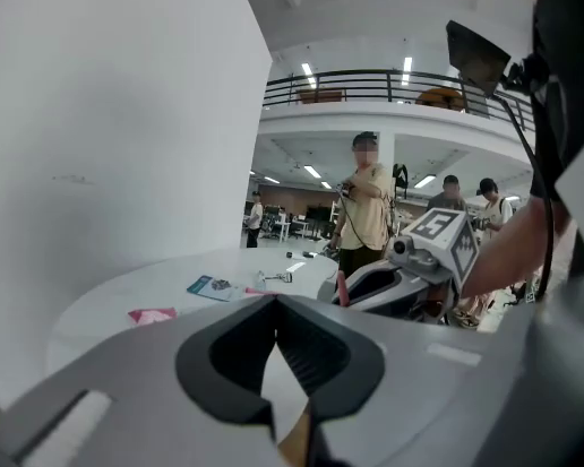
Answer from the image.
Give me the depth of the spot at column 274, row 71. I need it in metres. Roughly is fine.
4.6

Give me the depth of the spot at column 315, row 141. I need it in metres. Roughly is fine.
3.5

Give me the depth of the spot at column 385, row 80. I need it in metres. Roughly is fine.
2.1

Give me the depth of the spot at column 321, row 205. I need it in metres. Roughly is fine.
5.8

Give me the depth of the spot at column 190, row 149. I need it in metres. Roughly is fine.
0.5

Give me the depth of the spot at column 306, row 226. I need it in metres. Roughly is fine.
5.9

